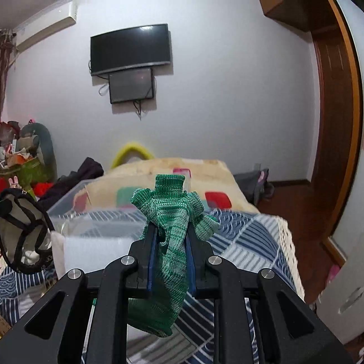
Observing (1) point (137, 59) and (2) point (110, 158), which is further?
(2) point (110, 158)

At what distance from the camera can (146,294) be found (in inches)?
2.36

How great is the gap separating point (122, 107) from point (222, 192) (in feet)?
4.09

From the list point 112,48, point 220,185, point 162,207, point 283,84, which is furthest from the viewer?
point 283,84

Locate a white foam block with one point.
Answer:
(94, 251)

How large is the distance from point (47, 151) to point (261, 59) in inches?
93.22

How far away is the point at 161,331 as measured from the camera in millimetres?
75

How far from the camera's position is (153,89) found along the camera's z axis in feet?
4.36

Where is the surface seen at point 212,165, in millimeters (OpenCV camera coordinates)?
(163, -85, 908)

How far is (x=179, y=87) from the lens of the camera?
1.39 meters

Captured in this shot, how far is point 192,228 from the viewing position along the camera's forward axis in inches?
4.06

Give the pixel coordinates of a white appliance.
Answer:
(358,274)

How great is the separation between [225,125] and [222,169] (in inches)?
34.15

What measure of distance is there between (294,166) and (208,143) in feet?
3.81

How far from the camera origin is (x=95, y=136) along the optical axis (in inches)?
58.81

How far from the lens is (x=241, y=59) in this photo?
1294 mm

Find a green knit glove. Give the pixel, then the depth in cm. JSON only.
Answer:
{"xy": [173, 224], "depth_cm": 10.4}

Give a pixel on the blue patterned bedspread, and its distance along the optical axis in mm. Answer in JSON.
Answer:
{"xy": [243, 240], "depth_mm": 252}

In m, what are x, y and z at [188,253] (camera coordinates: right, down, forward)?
(0.004, 0.037, 0.086)

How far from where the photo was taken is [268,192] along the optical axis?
5.279 ft

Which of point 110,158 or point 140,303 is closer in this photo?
point 140,303
